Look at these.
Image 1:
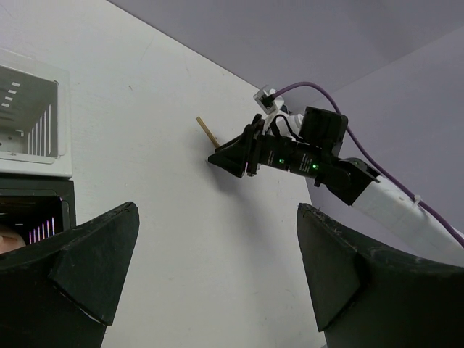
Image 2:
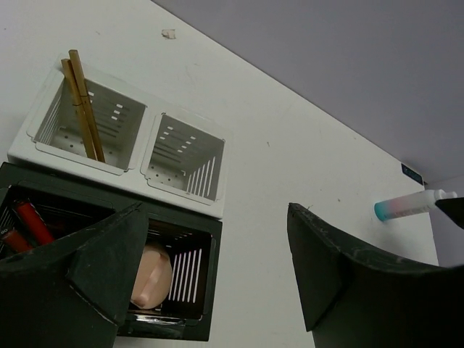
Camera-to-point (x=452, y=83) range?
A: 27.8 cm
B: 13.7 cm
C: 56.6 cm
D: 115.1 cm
C
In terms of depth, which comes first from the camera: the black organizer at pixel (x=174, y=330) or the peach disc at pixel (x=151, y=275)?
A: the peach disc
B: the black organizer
B
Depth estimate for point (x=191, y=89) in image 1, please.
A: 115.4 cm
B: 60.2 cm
B
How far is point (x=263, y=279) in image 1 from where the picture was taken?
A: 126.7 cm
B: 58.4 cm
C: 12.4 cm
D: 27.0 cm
B
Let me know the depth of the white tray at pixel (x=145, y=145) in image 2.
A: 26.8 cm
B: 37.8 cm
A
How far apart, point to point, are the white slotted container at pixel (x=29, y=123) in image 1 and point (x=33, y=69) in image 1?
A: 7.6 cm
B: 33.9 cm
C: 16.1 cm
A
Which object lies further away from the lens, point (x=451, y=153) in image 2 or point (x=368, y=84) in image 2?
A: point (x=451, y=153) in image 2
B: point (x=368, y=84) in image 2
A
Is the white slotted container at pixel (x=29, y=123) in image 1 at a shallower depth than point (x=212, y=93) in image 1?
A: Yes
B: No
A
